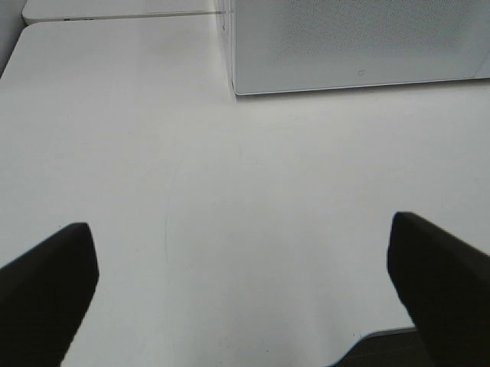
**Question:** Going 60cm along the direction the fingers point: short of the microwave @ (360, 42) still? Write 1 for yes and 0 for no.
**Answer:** 0

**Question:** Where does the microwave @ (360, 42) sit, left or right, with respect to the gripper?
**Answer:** Right

